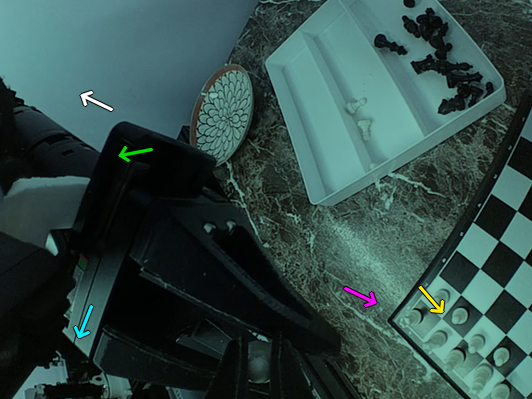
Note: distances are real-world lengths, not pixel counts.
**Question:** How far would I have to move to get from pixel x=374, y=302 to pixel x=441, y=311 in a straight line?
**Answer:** 9.0 cm

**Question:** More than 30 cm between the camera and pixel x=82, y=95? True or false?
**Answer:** true

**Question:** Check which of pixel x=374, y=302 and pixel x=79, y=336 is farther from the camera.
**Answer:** pixel x=374, y=302

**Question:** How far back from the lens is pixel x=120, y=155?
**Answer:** 9.7 cm

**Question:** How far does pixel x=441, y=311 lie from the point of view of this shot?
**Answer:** 27.4 cm

